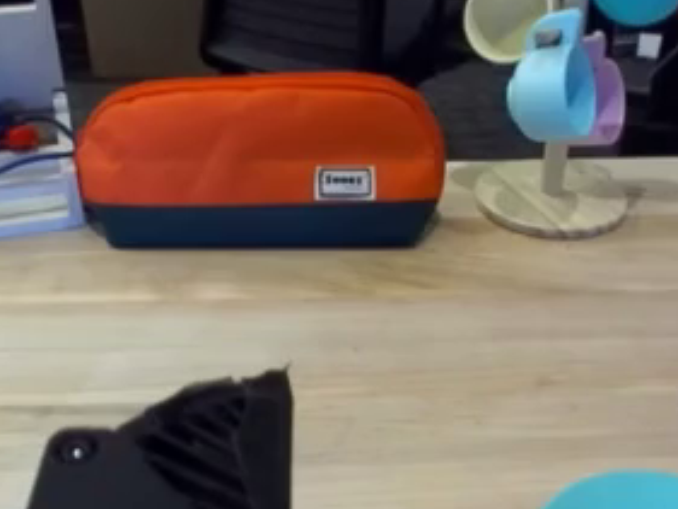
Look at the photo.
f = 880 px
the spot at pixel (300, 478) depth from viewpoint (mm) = 394
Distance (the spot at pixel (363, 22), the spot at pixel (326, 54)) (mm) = 130
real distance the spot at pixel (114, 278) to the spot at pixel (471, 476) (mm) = 256
